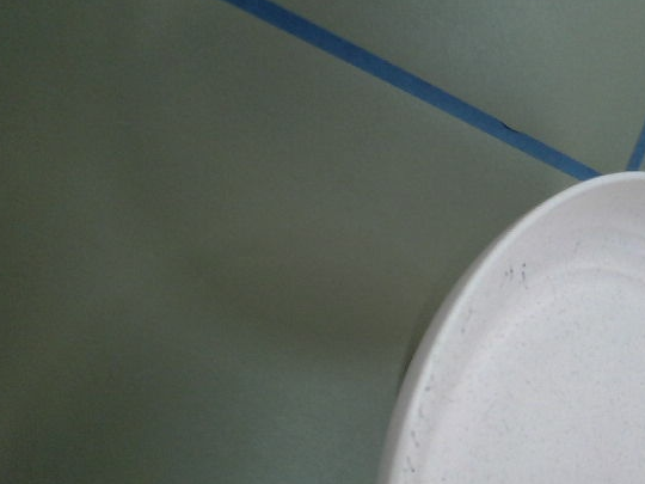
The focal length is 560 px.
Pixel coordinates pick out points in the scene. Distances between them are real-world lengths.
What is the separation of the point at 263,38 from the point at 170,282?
0.13 m

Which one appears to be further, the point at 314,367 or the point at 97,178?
the point at 314,367

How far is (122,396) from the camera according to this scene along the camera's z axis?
28.8cm

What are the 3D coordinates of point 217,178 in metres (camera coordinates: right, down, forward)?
(-0.053, -0.032, 0.286)

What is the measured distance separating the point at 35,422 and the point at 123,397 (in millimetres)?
43

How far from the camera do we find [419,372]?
0.16 metres

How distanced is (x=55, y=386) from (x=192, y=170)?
0.13 m

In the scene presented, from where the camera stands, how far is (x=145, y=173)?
0.28m

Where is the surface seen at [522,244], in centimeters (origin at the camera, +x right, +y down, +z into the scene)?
(6.7, 0.1, 18.5)

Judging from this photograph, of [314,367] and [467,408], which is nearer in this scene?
[467,408]

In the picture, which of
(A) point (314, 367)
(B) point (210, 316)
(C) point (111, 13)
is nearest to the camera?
(C) point (111, 13)

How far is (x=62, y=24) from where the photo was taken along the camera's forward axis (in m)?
0.26

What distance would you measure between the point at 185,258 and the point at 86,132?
0.08 meters

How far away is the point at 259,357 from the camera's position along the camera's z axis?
305 millimetres

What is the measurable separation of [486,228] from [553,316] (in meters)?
0.14

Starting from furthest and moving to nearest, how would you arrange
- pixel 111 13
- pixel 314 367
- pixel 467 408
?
pixel 314 367 > pixel 111 13 > pixel 467 408

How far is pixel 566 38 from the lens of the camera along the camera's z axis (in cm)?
32.6

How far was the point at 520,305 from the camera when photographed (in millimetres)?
194

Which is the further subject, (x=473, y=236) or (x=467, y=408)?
(x=473, y=236)

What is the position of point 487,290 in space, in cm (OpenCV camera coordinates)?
(5.5, 1.6, 18.2)

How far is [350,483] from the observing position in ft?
1.09

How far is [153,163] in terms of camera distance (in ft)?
0.91
